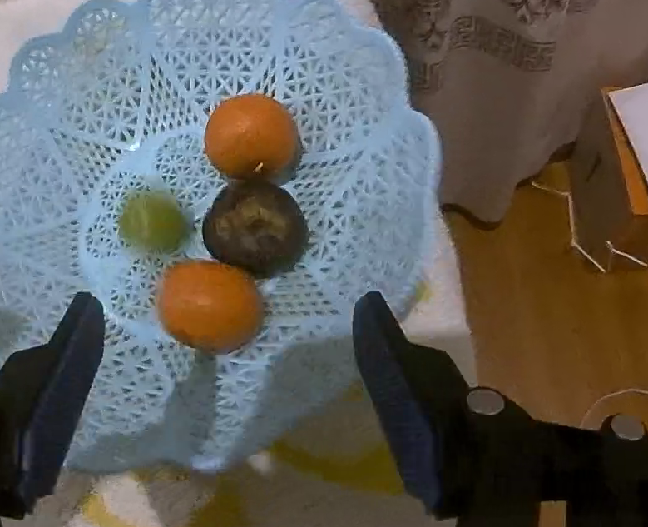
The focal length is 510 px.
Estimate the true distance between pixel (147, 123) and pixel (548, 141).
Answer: about 800 mm
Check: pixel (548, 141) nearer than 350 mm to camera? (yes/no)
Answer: no
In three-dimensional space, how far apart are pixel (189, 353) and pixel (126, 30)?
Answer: about 159 mm
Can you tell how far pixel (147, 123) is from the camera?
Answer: about 242 mm
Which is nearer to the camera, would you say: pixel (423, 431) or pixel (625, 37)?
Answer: pixel (423, 431)
